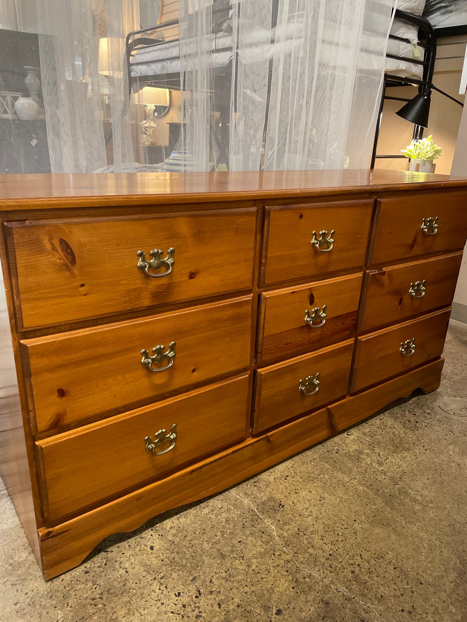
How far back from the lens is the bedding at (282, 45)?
Maybe 357.8 centimetres.
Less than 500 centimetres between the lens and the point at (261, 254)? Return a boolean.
True
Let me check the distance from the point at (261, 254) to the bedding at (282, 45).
~160.4 centimetres
